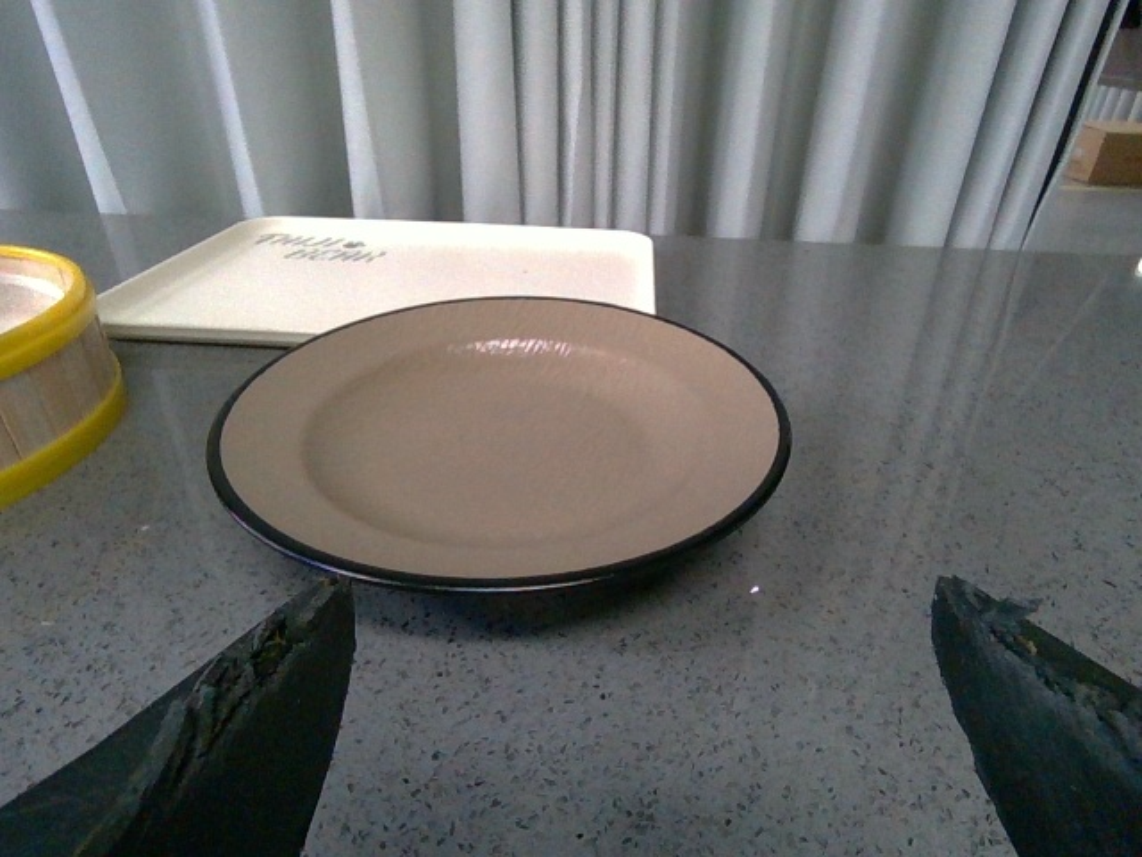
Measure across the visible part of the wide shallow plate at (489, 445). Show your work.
Actual size ~ 21.3 cm
Edges: (209, 444), (789, 444)
Size in pixels = 789 - 209 = 580 px
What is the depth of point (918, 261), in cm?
66.0
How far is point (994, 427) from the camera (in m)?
0.383
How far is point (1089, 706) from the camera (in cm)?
7.3
